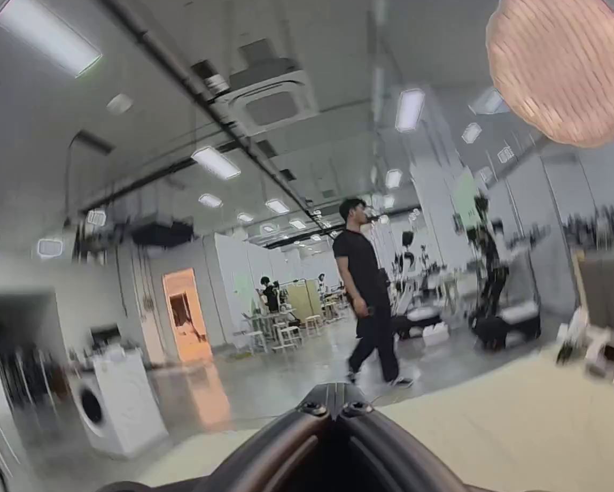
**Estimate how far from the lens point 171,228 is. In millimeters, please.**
6956 mm.

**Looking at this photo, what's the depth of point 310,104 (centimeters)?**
353.3 cm.

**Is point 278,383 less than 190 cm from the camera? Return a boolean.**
False

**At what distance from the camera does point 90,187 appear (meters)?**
6.992 m.

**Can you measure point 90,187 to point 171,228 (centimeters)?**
297.2 cm.

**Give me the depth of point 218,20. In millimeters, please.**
3732 mm.

